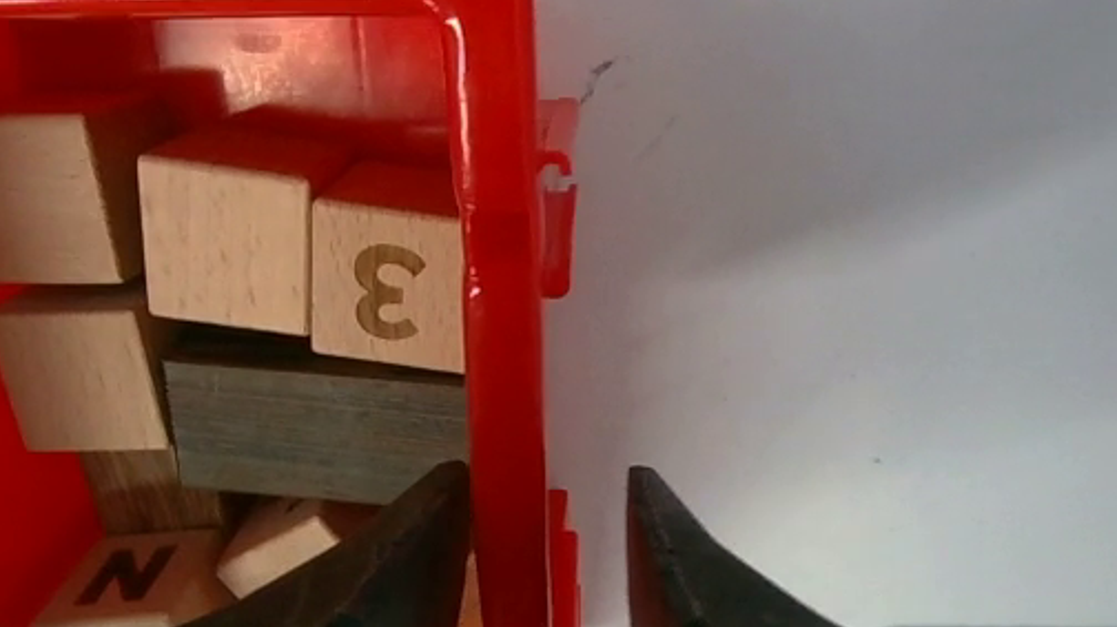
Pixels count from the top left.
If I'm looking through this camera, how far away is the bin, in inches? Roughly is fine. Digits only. 4
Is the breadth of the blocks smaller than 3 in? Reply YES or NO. YES
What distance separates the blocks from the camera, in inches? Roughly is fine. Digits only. 6
